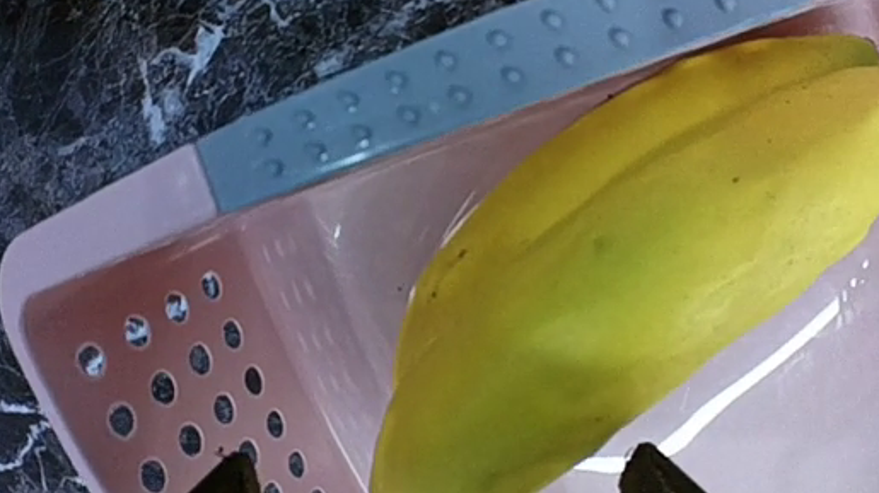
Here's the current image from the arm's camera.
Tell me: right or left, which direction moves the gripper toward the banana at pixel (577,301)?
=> right
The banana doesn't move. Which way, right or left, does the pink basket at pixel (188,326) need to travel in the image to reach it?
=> right
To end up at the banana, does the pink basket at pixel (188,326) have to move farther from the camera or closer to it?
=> closer
